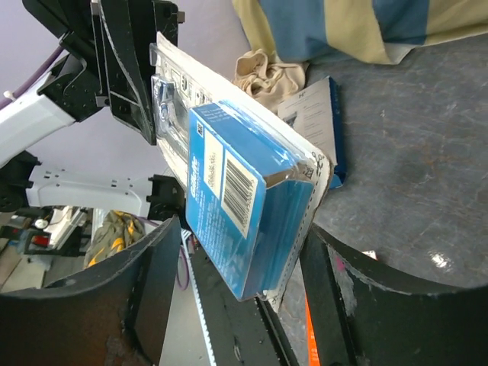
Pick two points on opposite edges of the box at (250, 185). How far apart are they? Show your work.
Physical span: about 8.8 cm
Opposite edges: (247, 298), (253, 116)
Span in the image = sqrt((253 - 247)^2 + (298 - 116)^2) = 182 px
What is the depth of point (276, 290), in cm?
15.3
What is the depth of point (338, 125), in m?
0.48
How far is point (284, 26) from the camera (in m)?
0.56
